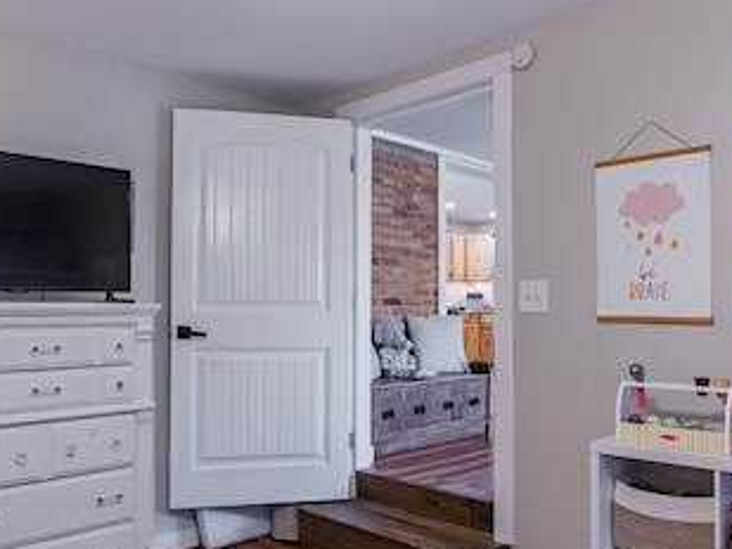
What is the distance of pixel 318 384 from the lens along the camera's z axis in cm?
341

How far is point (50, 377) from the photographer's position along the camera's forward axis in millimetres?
2451

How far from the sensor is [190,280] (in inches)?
128

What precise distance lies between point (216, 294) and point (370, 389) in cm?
102

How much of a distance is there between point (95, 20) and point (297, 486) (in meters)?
2.21

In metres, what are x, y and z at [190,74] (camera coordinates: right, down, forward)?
(-0.84, -0.95, 3.39)

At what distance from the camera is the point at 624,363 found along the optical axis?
8.28 feet

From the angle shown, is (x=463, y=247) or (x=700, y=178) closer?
(x=700, y=178)

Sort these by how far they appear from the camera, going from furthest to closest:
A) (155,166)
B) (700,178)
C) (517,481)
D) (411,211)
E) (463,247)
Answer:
1. (463,247)
2. (411,211)
3. (155,166)
4. (517,481)
5. (700,178)

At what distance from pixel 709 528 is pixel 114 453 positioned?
6.65ft

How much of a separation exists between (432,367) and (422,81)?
2.20 meters

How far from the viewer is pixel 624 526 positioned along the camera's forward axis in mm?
2188

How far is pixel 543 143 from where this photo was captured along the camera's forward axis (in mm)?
2787

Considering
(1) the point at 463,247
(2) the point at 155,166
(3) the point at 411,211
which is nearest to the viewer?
(2) the point at 155,166

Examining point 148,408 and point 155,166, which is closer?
point 148,408

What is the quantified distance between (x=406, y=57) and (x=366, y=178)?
0.70m

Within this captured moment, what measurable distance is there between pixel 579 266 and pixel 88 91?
2.19 m

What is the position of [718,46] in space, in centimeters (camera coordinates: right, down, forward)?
(114, -74, 235)

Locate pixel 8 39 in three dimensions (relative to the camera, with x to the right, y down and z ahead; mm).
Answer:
(-1445, -944, 2852)

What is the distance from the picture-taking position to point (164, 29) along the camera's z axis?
285 cm

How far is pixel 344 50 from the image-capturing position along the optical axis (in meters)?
3.09

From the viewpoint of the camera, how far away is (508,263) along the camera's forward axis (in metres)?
2.87

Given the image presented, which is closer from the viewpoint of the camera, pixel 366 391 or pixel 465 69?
pixel 465 69
